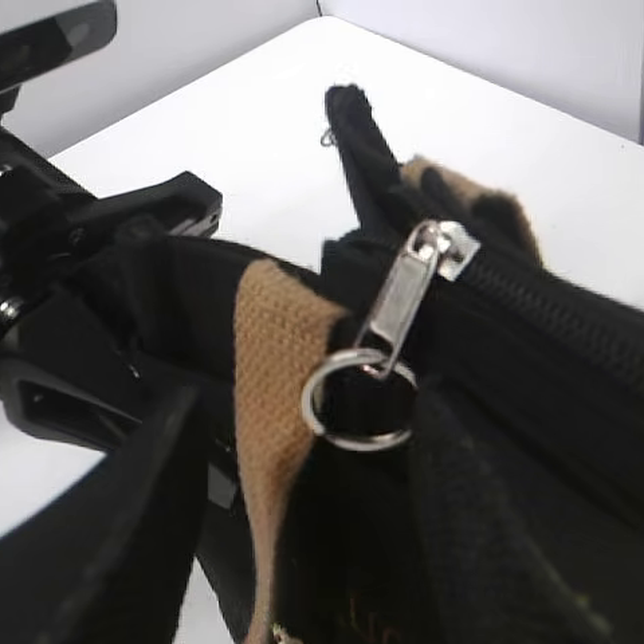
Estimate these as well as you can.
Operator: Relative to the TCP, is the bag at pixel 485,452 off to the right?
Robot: Yes.
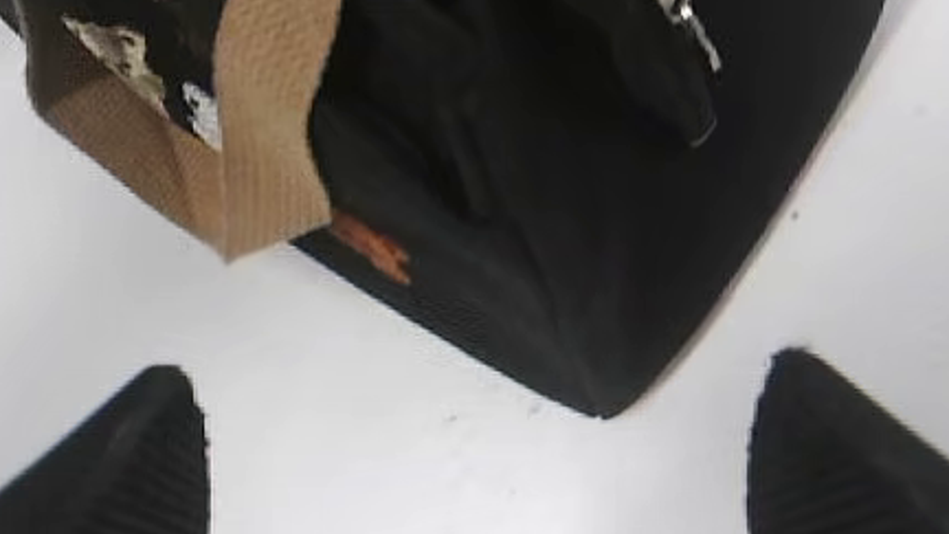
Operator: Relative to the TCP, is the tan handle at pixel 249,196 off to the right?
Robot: No.
